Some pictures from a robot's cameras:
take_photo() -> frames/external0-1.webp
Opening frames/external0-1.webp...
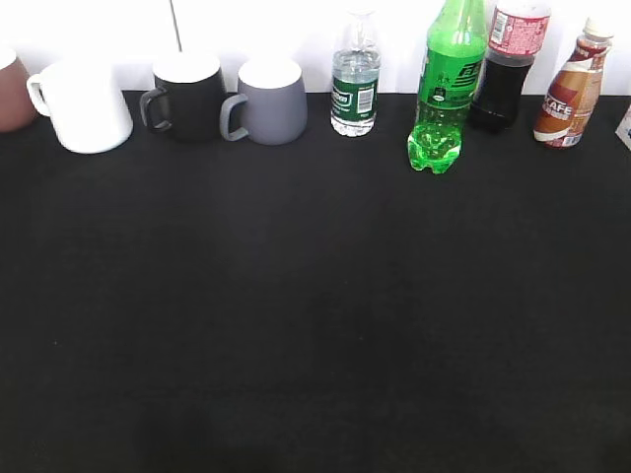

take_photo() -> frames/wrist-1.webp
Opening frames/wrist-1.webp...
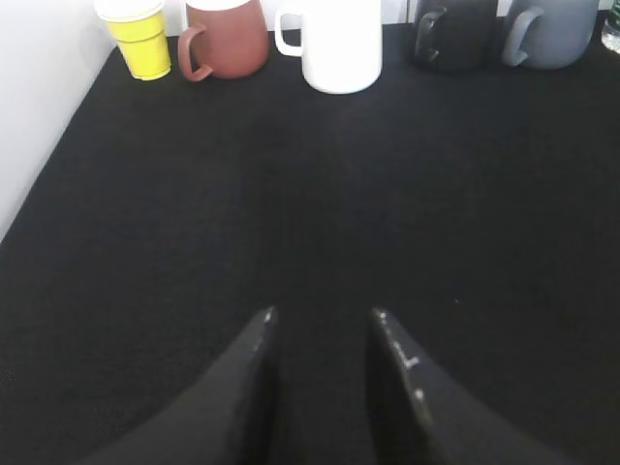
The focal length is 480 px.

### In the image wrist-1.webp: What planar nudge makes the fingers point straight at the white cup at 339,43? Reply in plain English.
You point straight at the white cup at 339,43 after moving 2.4 centimetres right and 6.6 centimetres up.

